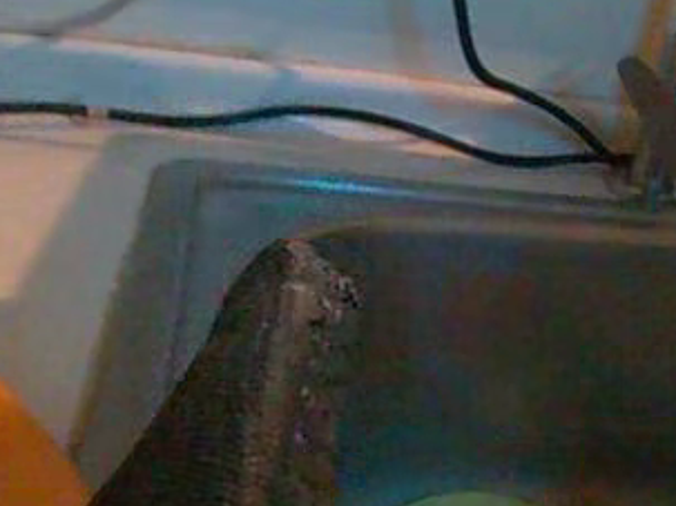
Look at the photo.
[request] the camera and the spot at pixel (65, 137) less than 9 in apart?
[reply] no
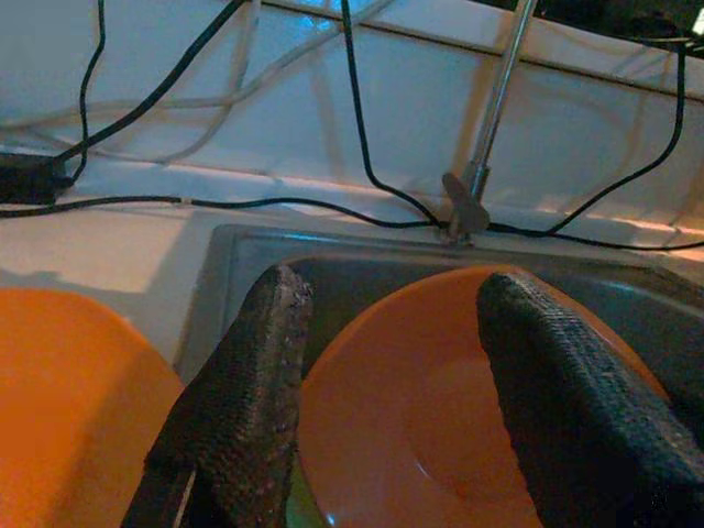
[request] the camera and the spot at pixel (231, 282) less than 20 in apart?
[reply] yes
